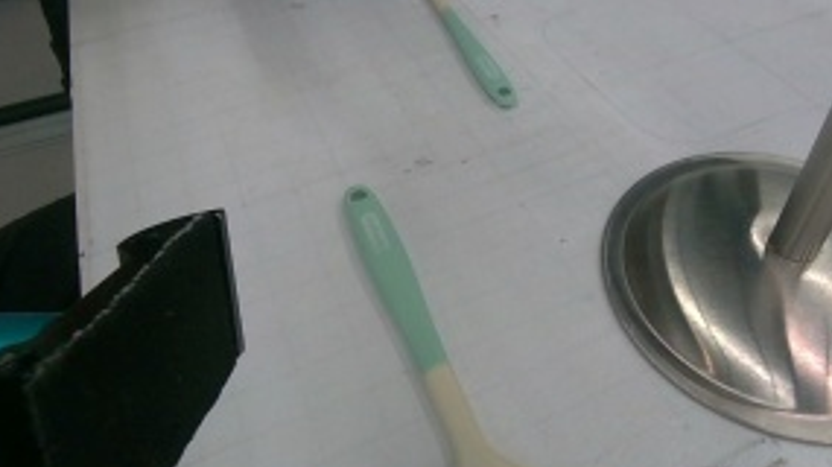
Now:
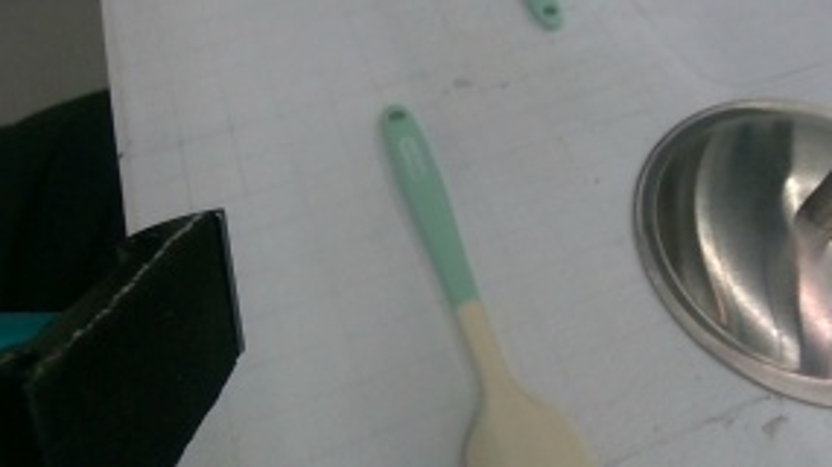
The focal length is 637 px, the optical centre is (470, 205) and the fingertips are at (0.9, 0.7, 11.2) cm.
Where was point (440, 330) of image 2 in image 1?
[409, 400]
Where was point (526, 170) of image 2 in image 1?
[491, 236]
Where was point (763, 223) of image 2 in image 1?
[735, 262]
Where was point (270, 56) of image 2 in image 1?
[235, 153]
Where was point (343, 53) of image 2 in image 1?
[306, 145]
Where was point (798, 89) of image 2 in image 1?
[751, 141]
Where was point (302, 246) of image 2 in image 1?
[263, 327]
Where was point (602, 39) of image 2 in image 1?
[557, 113]
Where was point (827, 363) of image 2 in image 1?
[822, 397]
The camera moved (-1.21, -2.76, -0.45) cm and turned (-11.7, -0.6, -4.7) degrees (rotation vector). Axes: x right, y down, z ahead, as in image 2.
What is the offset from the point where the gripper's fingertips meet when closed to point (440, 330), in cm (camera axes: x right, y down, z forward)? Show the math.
Same point in image 1: (409, 400)
Lens distortion: small
With the camera's turn undone = (409, 400) rotated by (11.7, 0.6, 4.7) degrees = (408, 259)
Shift in y = 259 - 330 = -71 px
Pixels from centre = 259 - 205 = 54 px
Depth = (focal length * move down - pixels from centre * move ahead) / shift = (637 * (-2.76) - 54 * (-0.45)) / (-71) = (-1758.12 - (-24.3)) / (-71) = -1733.82 / (-71) = 24.4 cm
Right of the camera = (x - centre x) * depth / focal length = (440 - 470) * 24.4 / 637 = -1.1 cm
Down from the camera = (y - centre y) * depth / focal length = (330 - 205) * 24.4 / 637 = 4.8 cm
From the fingertips = (right, down, depth) - fingertips = (-1.1, 4.8, 24.4) - (0.9, 0.7, 11.2) = (-2.0, 4.1, 13.2) cm
Between the fingers? no
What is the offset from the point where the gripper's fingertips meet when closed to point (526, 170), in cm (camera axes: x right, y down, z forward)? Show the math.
Same point in image 1: (491, 236)
Lens distortion: small
With the camera's turn undone = (491, 236) rotated by (11.7, 0.6, 4.7) degrees = (501, 107)
Shift in y = 107 - 170 = -63 px
Pixels from centre = 107 - 205 = -98 px
Depth = (focal length * move down - pixels from centre * move ahead) / shift = (637 * (-2.76) - (-98) * (-0.45)) / (-63) = (-1758.12 - 44.1) / (-63) = -1802.22 / (-63) = 28.6 cm
Right of the camera = (x - centre x) * depth / focal length = (526 - 470) * 28.6 / 637 = 2.5 cm
Down from the camera = (y - centre y) * depth / focal length = (170 - 205) * 28.6 / 637 = -1.6 cm
From the fingertips = (right, down, depth) - fingertips = (2.5, -1.6, 28.6) - (0.9, 0.7, 11.2) = (1.6, -2.3, 17.4) cm
Between the fingers? no
